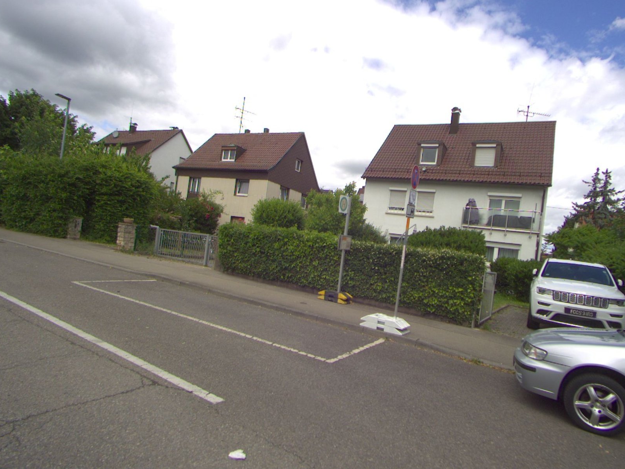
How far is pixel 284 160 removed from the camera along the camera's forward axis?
102 ft

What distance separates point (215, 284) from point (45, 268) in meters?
4.16

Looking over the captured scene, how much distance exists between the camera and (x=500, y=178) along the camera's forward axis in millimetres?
21424

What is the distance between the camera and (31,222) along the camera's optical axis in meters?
18.4

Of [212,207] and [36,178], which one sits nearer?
[36,178]

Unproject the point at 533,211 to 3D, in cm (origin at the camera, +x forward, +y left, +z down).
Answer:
(2054, -1216, -121)

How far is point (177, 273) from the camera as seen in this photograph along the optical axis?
11.2 metres

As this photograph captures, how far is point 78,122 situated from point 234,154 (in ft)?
36.1

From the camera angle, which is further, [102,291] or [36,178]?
[36,178]

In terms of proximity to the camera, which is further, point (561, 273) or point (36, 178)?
point (36, 178)

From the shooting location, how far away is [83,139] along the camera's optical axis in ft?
85.8

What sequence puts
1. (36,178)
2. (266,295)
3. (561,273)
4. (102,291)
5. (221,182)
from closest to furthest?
(102,291)
(266,295)
(561,273)
(36,178)
(221,182)

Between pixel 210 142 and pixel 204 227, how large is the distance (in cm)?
1228

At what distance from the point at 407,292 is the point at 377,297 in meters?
0.79

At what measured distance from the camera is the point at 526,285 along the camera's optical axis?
574 inches

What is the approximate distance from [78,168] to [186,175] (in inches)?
628

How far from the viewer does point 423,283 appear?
28.0 ft

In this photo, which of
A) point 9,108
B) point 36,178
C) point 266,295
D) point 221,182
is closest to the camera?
point 266,295

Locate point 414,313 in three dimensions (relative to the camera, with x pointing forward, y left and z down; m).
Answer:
(8.75, -2.37, 1.76)

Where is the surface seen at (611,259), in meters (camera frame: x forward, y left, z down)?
(11.02, -8.94, 0.73)

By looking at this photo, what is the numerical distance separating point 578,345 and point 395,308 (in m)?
5.26

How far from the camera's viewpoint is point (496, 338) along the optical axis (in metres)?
7.35

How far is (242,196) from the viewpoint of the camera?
3086 centimetres
